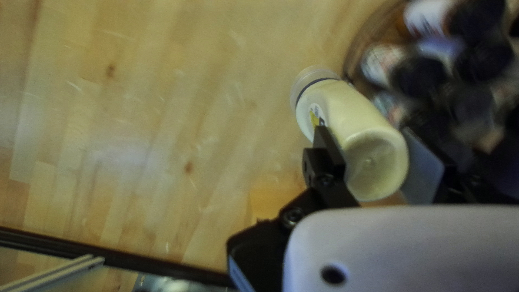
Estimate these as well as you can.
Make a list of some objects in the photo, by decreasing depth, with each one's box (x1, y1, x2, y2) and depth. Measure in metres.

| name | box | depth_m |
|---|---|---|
| spice jar | [446, 85, 504, 153] | 0.289 |
| spice jar | [361, 44, 447, 99] | 0.283 |
| spice jar | [416, 38, 514, 83] | 0.275 |
| spice jar | [397, 0, 506, 43] | 0.256 |

